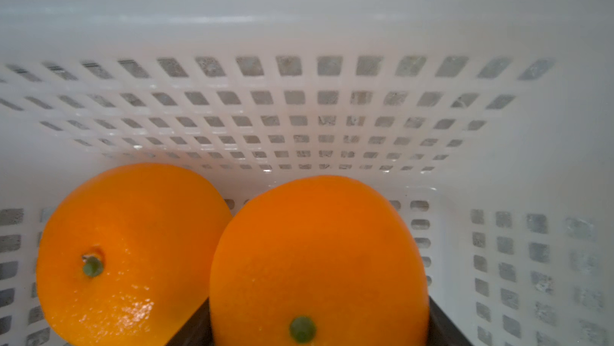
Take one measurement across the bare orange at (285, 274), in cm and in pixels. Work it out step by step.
Physical size ≈ 6.2 cm
Opposite edges: (210, 274), (425, 274)
Size in the image = 425 - 210 = 215 px
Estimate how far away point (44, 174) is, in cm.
11.7
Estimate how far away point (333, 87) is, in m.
0.071
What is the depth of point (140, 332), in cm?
9.3
